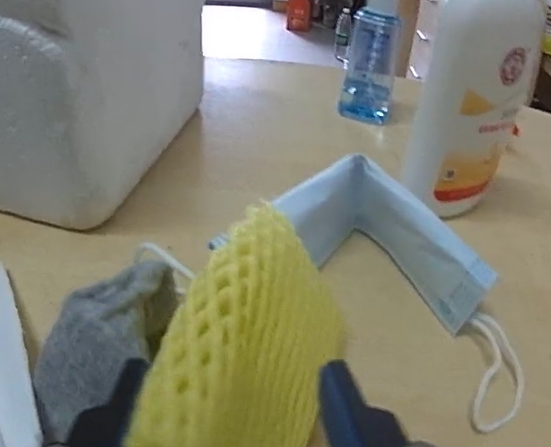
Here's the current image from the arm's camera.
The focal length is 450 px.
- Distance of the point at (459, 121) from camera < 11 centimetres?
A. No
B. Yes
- A. No
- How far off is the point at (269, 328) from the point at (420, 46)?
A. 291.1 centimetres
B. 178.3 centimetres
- B. 178.3 centimetres
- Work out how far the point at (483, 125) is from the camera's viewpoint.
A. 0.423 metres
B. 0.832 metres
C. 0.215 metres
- C. 0.215 metres
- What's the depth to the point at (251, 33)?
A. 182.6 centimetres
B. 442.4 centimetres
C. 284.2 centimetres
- C. 284.2 centimetres
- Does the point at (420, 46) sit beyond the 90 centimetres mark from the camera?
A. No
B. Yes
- B. Yes
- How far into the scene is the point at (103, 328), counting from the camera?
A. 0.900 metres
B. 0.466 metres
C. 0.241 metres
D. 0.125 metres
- D. 0.125 metres
